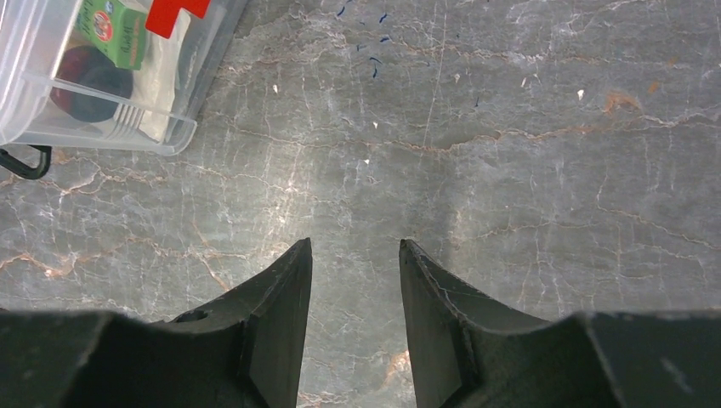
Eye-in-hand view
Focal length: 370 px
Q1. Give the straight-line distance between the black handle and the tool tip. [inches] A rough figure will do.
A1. 7 inches

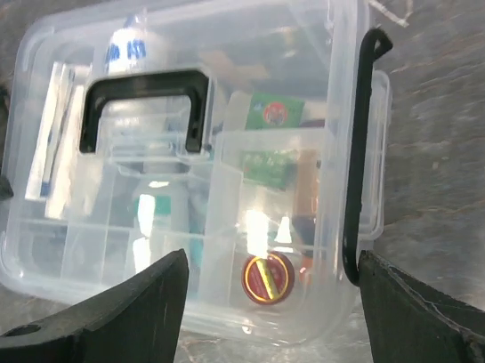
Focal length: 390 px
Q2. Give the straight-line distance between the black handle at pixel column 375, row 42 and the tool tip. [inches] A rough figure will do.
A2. 4 inches

